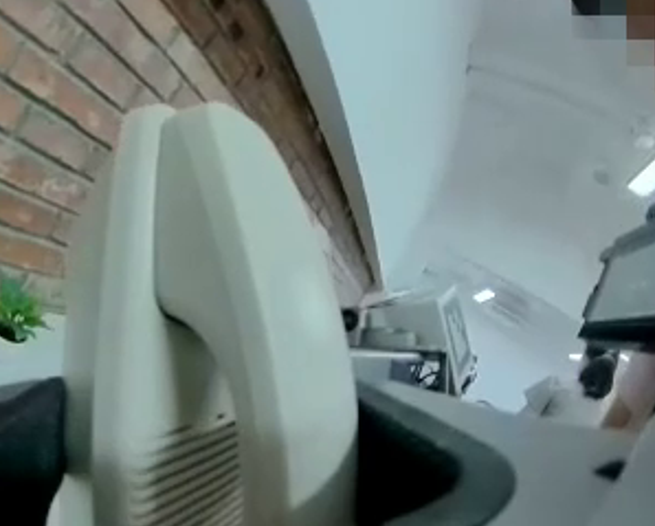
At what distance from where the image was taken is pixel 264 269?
0.216 ft

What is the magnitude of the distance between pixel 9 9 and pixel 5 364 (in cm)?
43.2

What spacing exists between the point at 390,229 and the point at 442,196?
1.641 m

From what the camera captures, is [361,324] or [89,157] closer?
[361,324]

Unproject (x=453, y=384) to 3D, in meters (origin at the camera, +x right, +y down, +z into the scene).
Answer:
(0.082, 0.075, 0.217)

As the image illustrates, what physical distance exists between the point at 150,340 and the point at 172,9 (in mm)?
528

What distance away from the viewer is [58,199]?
358 mm

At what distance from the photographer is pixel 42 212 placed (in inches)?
13.55

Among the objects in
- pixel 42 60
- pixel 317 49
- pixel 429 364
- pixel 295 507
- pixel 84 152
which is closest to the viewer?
pixel 295 507

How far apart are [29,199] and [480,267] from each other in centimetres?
372.9

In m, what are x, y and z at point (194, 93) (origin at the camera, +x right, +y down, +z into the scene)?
(-0.213, -0.294, 0.492)

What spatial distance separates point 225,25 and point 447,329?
56.5 centimetres

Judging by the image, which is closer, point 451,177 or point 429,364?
point 429,364

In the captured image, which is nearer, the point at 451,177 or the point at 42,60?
the point at 42,60

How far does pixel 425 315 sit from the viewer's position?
0.229 metres

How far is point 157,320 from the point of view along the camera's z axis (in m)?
0.067

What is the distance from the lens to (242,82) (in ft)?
1.917

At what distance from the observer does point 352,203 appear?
1.367 m

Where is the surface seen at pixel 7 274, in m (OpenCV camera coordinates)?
(-0.450, 0.030, 0.331)

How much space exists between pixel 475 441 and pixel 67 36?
493 millimetres

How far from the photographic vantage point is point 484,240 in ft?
10.968

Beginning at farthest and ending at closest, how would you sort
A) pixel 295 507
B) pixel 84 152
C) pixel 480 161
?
pixel 480 161 > pixel 84 152 > pixel 295 507

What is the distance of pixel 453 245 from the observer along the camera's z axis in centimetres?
363.8
